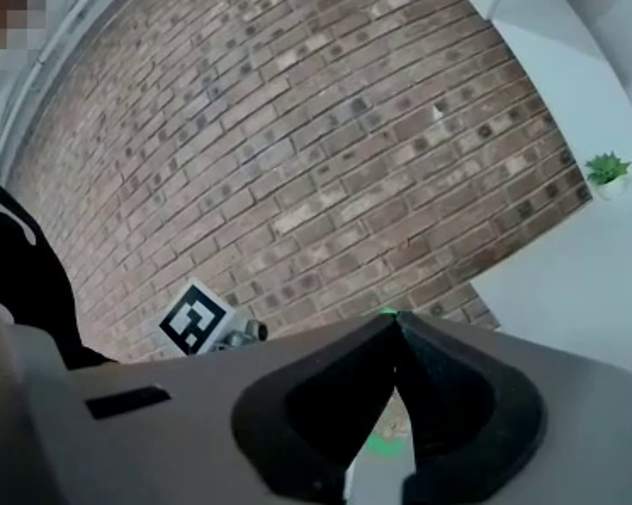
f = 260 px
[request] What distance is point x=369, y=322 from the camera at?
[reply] 101 mm
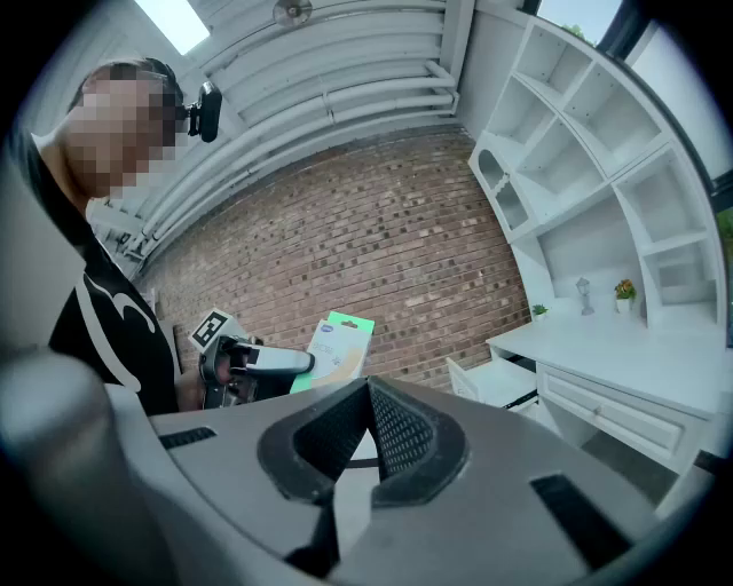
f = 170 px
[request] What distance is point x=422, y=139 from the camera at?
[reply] 1150 mm
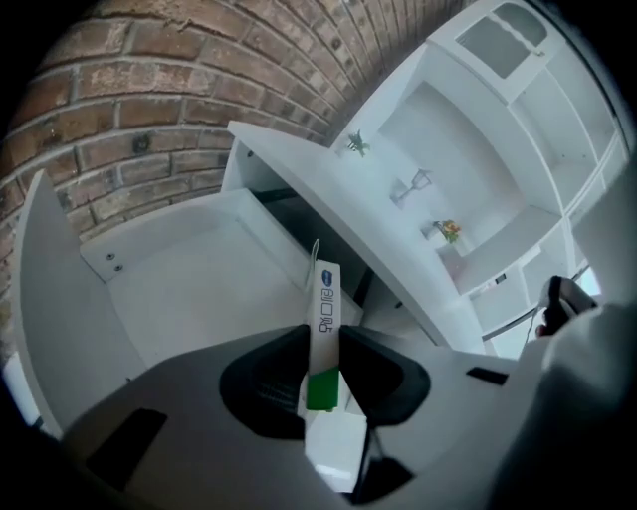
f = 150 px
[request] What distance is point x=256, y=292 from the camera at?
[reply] 251 mm
